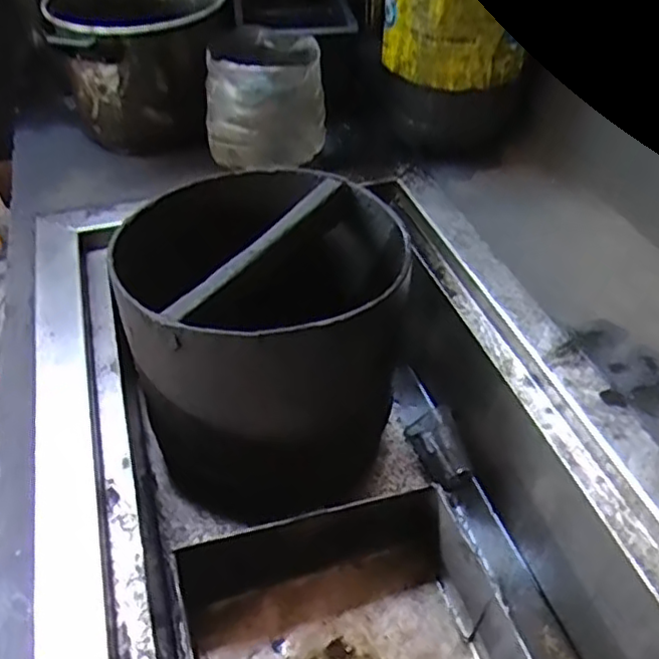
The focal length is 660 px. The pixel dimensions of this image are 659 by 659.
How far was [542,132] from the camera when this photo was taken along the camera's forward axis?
0.954m

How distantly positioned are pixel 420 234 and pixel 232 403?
36.5cm

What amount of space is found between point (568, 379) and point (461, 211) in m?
0.306

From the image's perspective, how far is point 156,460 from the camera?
814 millimetres

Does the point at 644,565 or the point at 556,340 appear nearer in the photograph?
the point at 644,565

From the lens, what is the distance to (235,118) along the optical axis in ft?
2.838

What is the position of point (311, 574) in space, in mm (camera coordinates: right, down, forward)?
(-19, 259, 702)

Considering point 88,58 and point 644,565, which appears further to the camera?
point 88,58

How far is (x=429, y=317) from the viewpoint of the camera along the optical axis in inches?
32.37

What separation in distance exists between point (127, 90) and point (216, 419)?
1.551ft

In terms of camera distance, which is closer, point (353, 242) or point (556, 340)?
point (556, 340)

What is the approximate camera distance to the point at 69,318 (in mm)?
702

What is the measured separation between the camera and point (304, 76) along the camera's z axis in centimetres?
84.1

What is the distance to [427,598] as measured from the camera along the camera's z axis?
69.4cm

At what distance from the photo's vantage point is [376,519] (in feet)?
2.190

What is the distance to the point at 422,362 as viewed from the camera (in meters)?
0.876

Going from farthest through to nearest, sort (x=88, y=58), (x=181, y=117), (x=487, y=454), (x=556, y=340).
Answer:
(x=181, y=117)
(x=88, y=58)
(x=487, y=454)
(x=556, y=340)

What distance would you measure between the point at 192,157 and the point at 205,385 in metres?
0.402

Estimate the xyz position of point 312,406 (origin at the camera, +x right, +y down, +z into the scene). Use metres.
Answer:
(-0.017, 0.079, 0.677)

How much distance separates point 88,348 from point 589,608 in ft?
1.840

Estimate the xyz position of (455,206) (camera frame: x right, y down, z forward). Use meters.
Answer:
(0.168, -0.164, 0.883)

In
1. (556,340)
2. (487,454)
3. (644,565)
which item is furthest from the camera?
(487,454)

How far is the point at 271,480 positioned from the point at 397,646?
213 millimetres
